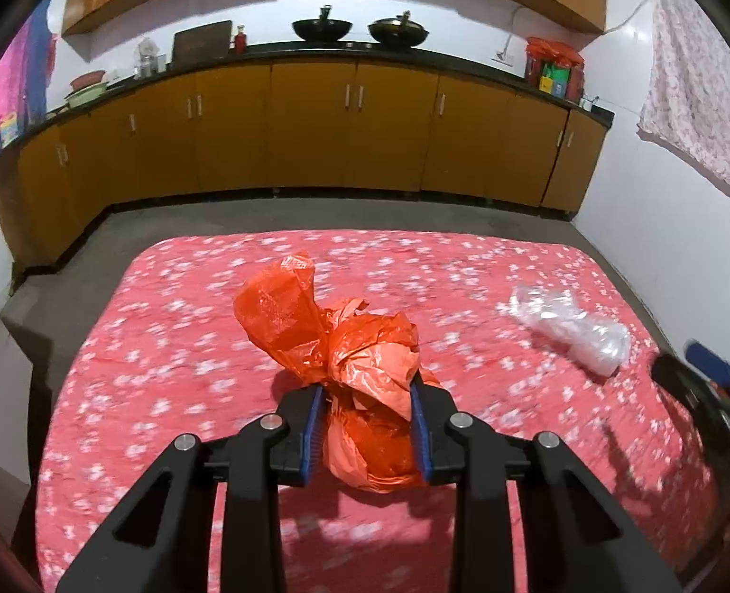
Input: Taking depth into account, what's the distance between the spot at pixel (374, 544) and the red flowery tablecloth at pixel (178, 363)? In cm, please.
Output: 15.7 centimeters
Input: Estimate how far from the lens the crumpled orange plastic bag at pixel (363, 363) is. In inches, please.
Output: 3.7 inches
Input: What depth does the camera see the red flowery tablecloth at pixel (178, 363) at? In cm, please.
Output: 16.1 centimeters
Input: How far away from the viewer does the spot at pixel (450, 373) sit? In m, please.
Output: 0.176 meters
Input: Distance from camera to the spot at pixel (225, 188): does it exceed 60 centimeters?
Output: yes
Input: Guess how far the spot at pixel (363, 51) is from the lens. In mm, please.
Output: 935 millimeters
